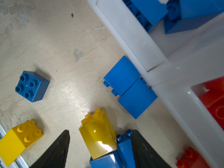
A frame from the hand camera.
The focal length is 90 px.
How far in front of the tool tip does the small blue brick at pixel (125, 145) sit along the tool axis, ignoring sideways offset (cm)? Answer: about 1.5 cm
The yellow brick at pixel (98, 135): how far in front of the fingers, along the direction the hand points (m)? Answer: about 0.013 m
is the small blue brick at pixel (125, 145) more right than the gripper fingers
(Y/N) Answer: Y
